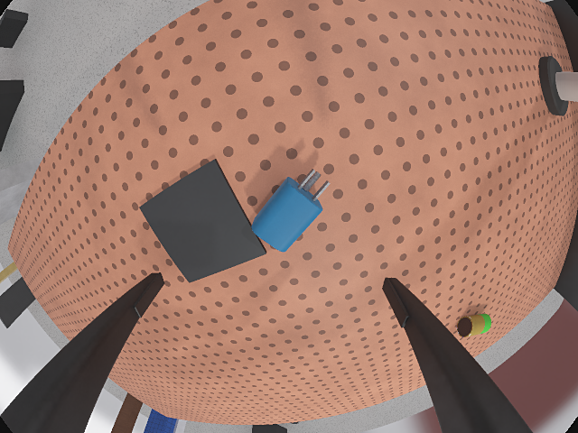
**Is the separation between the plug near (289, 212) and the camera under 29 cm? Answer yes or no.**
Yes

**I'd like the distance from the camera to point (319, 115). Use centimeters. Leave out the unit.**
14.4

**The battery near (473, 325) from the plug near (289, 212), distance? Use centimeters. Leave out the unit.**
31.6

